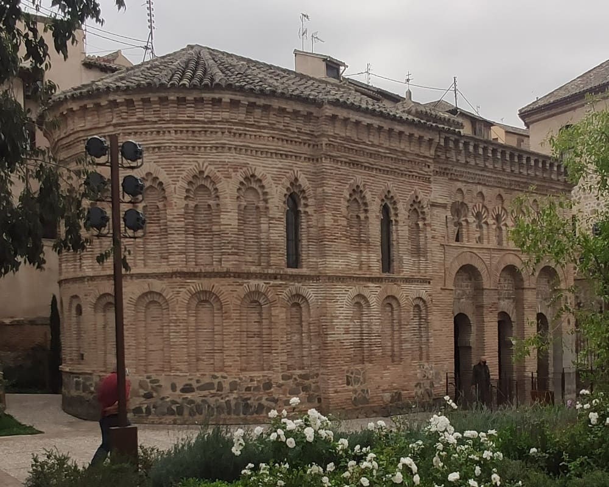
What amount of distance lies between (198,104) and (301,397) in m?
6.37

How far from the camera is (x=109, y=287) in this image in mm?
14555

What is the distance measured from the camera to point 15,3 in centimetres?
750

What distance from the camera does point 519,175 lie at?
20.1m

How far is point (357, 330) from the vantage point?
51.4 feet

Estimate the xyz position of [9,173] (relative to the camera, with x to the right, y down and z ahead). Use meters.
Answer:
(-3.57, -0.84, 8.55)

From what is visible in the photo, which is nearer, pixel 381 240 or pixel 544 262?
pixel 381 240

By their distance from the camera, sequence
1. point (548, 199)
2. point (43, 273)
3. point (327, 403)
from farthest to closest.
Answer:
point (43, 273) → point (327, 403) → point (548, 199)

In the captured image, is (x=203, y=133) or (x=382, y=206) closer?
(x=203, y=133)

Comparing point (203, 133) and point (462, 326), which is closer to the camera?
point (203, 133)

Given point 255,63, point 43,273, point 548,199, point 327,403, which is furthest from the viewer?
point 43,273

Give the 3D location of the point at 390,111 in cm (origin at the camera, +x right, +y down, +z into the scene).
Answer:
(202, -310, 1658)

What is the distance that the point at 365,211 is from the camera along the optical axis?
16.2 m

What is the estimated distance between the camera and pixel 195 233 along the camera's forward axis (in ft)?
46.4

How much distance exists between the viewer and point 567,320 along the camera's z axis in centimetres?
2084

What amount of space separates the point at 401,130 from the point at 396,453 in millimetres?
10844

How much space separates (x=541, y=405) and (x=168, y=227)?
772 centimetres

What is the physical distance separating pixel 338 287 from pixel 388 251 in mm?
2195

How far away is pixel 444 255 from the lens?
17922 mm

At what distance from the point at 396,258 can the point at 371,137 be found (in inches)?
116

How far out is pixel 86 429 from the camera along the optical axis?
44.2ft

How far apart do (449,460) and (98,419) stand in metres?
9.52

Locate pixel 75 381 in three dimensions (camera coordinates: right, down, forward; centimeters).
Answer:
(-488, 295, 1505)
